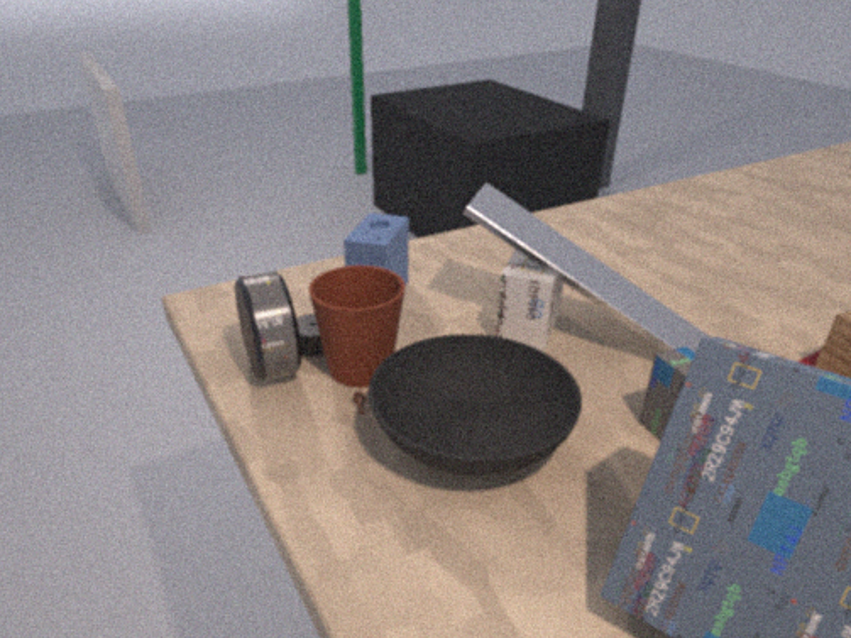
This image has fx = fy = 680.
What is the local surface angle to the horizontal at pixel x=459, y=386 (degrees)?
about 35°
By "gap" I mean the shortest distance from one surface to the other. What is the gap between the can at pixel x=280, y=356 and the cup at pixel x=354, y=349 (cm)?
about 1.4 centimetres
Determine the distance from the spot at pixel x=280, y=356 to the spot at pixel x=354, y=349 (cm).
about 5.7 centimetres
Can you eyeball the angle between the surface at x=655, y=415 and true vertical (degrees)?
about 0°
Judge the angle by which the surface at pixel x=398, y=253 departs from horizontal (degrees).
about 90°
